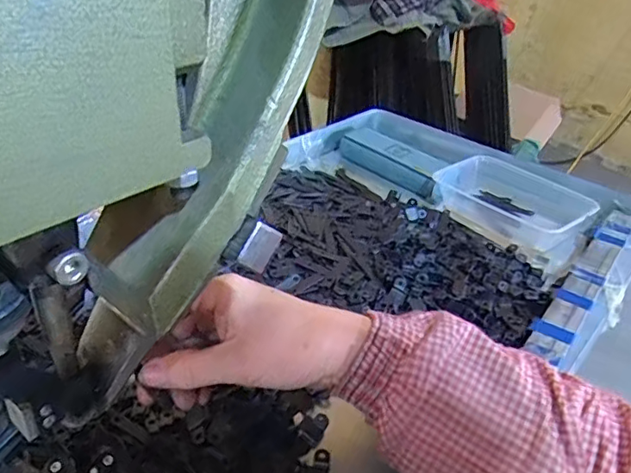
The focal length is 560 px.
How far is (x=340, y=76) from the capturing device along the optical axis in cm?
172.3

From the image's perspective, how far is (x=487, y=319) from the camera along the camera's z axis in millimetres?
485

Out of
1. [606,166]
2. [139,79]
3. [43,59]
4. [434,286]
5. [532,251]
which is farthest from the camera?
[606,166]

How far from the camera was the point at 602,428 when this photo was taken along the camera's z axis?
0.31 m

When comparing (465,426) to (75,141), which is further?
(465,426)

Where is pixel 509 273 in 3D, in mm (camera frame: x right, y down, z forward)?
(188, 35, 540)

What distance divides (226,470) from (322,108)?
1.59 metres

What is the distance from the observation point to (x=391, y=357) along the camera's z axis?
1.038 ft

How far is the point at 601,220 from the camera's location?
2.051 ft

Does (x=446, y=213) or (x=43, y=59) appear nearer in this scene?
(x=43, y=59)

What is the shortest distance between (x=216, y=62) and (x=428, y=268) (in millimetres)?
357

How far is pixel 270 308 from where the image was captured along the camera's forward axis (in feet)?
1.02

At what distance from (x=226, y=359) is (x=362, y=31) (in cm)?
131.3

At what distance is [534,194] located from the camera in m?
0.70

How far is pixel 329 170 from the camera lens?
0.72 meters

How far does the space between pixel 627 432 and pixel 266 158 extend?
0.828ft

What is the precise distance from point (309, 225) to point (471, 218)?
0.669ft

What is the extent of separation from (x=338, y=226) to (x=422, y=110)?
1.20 meters

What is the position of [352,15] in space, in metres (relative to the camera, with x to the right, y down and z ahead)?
(0.097, -0.568, 1.440)

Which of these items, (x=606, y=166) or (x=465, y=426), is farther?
(x=606, y=166)

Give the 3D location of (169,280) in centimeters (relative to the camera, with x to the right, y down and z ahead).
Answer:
(-5.9, 1.8, 22.7)

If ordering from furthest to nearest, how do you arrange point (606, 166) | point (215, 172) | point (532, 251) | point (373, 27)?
point (606, 166)
point (373, 27)
point (532, 251)
point (215, 172)

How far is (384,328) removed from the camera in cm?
32.6
